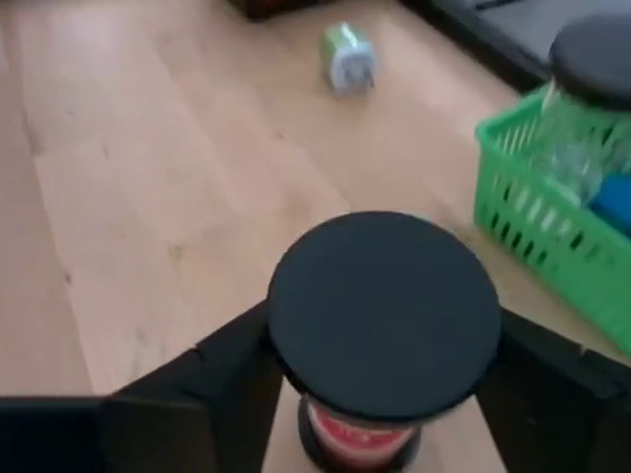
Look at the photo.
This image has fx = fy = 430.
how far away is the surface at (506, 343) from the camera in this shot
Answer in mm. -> About 79mm.
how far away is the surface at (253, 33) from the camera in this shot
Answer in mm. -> About 330mm.
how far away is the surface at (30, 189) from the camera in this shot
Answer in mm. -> About 233mm.
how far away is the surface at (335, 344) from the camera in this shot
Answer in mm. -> About 78mm.
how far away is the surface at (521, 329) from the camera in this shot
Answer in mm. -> About 82mm.
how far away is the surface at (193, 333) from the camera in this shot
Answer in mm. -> About 186mm.
